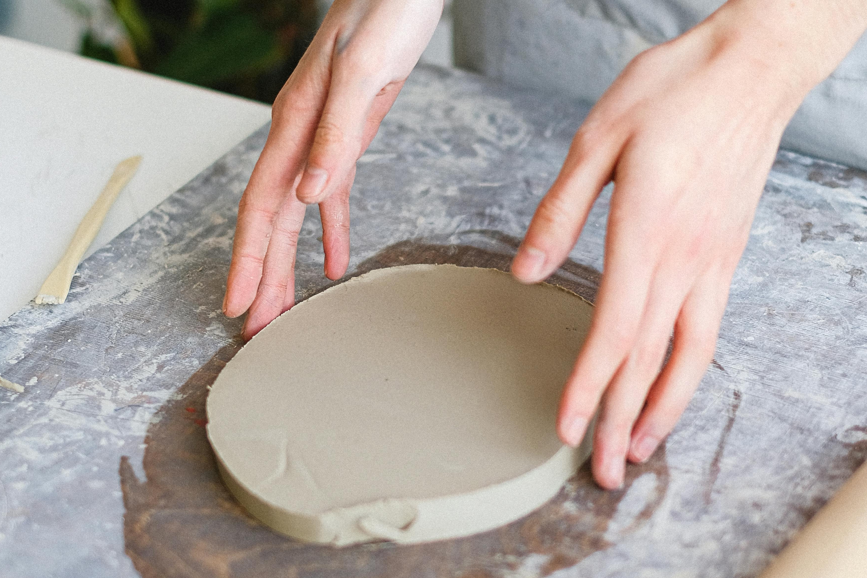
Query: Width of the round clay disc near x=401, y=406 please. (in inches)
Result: 5.5 inches
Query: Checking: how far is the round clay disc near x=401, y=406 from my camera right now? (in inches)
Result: 26.8 inches
